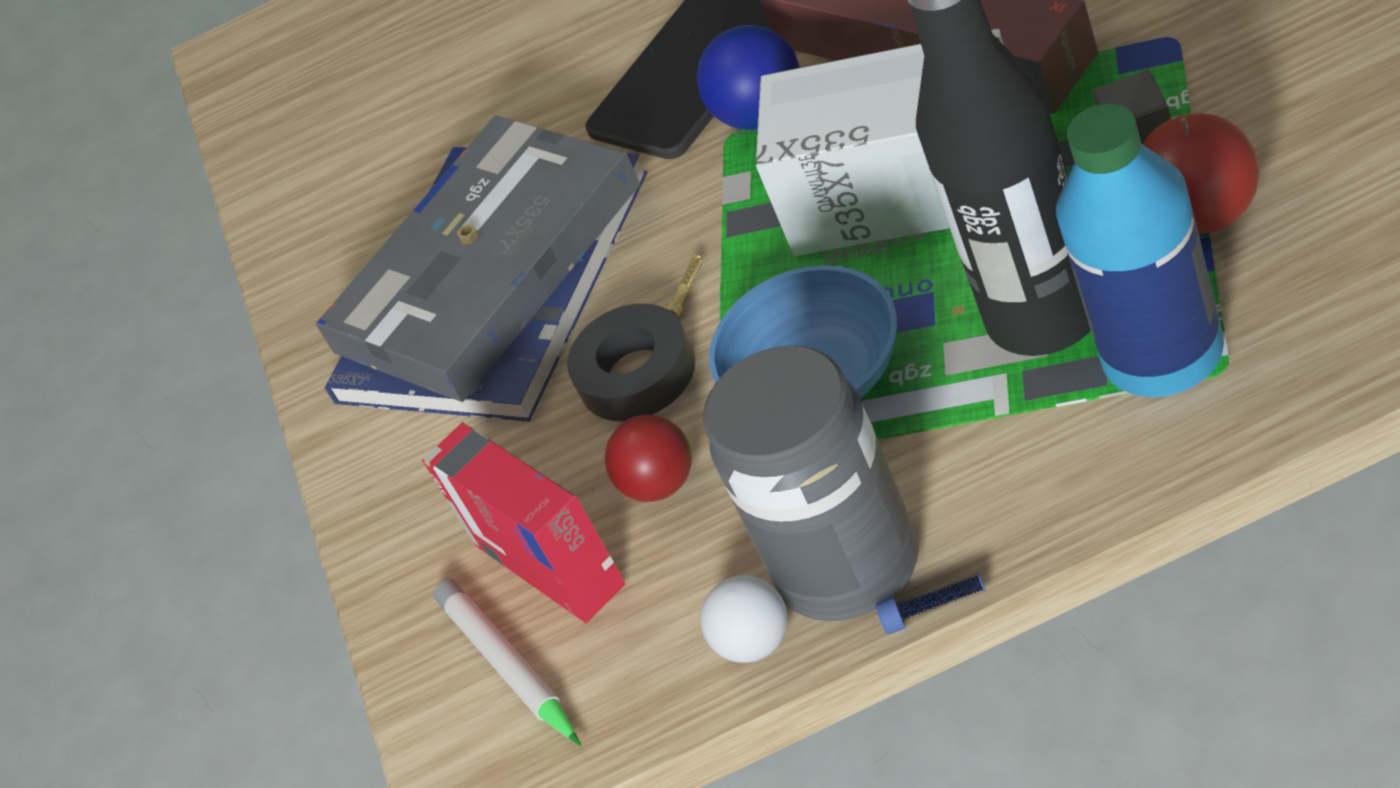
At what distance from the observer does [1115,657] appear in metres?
2.162

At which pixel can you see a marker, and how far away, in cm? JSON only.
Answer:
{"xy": [503, 657], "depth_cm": 121.3}

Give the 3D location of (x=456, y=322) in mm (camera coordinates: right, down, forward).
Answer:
(-126, -37, 1332)

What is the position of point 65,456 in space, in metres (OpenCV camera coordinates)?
(-0.677, 0.067, 2.738)

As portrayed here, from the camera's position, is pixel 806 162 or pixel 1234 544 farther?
pixel 1234 544

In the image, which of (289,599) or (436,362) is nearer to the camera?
(436,362)

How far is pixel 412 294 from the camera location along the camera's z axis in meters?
1.356

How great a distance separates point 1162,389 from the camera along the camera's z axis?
1.202 metres

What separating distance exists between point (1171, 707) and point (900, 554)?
101.1 cm

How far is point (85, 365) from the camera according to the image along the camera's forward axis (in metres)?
2.825

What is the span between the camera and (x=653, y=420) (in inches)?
49.02

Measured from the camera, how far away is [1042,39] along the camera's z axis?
133.0 cm

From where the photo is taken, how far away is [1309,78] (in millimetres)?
1311

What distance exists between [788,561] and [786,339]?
18.3cm

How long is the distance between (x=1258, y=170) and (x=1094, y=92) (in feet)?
0.345

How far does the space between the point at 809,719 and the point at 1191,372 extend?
0.790 feet

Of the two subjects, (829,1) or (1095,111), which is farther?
(829,1)

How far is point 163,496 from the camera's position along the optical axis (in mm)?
2651
